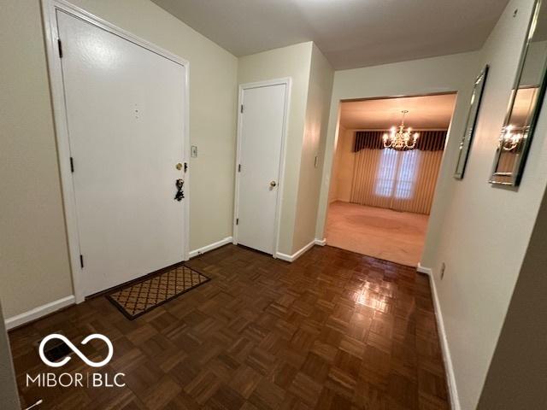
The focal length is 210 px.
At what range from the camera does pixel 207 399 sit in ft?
3.56

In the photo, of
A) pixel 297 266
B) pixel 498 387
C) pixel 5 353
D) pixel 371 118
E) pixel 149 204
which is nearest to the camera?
pixel 5 353

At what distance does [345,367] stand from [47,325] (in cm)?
199

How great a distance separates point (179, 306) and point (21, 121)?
5.23 feet

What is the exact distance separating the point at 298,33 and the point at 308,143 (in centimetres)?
105

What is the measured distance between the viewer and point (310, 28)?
196 centimetres

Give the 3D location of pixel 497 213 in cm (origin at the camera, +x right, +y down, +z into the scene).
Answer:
(110, 4, 105)

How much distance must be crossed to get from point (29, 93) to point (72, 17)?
58 cm

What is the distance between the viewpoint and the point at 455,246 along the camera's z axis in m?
1.69

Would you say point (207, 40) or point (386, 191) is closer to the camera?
point (207, 40)

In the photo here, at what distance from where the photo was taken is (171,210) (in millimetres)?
2211

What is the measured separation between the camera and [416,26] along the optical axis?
5.94 ft

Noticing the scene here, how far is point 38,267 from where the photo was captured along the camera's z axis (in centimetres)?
145

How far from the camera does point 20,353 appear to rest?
1239mm

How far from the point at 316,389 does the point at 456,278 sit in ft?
3.94

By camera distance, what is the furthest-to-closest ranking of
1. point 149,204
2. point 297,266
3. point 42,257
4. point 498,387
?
point 297,266 > point 149,204 > point 42,257 > point 498,387

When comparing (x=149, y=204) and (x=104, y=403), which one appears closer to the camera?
(x=104, y=403)

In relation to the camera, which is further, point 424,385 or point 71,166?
point 71,166

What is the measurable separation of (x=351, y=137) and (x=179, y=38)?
617cm

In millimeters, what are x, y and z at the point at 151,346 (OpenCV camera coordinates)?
(-778, 904, 1361)

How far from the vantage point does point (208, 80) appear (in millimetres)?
2355

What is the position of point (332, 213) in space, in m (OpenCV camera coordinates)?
(1.52, 0.23, 5.45)

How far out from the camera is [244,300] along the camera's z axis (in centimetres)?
186
